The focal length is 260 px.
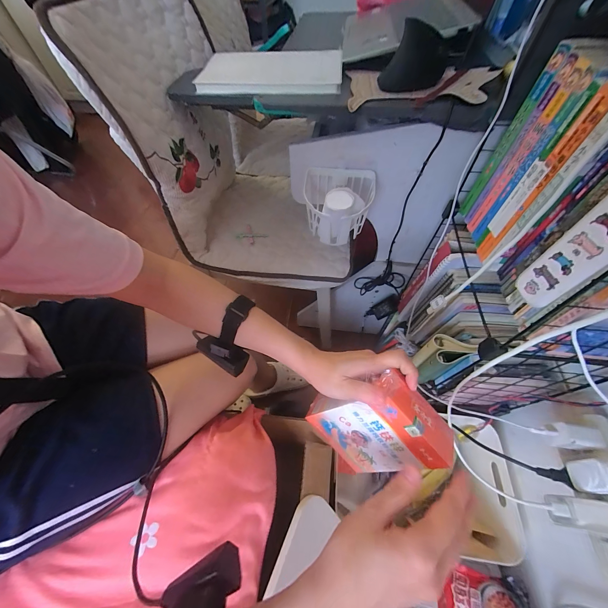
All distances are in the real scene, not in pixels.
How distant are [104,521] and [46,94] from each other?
207.5 centimetres

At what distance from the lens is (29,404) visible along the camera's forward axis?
13.05 inches

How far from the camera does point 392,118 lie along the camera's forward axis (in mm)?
443

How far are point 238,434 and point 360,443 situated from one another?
0.694ft

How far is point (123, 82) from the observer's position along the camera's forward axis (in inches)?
15.74

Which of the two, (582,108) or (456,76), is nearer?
(582,108)

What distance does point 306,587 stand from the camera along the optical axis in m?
0.196

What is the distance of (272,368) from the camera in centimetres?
87.3

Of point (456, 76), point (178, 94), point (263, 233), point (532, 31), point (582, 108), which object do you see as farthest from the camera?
point (263, 233)

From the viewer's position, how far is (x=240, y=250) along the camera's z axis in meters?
0.668

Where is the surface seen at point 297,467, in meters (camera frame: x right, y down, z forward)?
(-0.017, 0.462, 0.729)

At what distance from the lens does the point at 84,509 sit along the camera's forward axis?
0.342 meters

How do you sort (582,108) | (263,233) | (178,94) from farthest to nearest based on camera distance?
(263,233) → (178,94) → (582,108)

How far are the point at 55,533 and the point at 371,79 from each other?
854 mm

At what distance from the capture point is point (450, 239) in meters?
0.493

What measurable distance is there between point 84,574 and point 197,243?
590 millimetres

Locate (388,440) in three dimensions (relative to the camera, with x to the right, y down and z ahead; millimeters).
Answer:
(96, 156, 295)

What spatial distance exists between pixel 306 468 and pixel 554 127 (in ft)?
1.976

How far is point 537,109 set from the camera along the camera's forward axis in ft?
1.113

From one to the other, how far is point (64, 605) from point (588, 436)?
2.322 feet

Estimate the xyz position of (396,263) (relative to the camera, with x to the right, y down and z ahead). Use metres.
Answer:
(0.255, -0.112, 0.710)

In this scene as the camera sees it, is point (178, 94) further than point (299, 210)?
No

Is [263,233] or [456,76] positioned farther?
[263,233]
